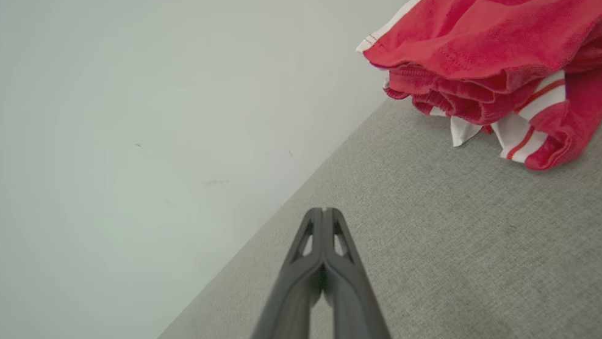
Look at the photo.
<question>Which has the larger depth value, point [144, 74] or point [455, 296]?</question>
<answer>point [144, 74]</answer>
<question>In this picture, how far from the camera is point [129, 61]? A rough figure will do.</question>
<answer>38 cm</answer>
<question>How far does point [188, 40] sit from point [76, 10]? A rough figure will do.</question>
<answer>13 cm</answer>
<question>Estimate the camera's range to point [76, 10]. A rough figure will do.</question>
<answer>38 cm</answer>
<question>Checking: how far is point [188, 40] from my camera right now? A rough figure will do.</question>
<answer>39 cm</answer>
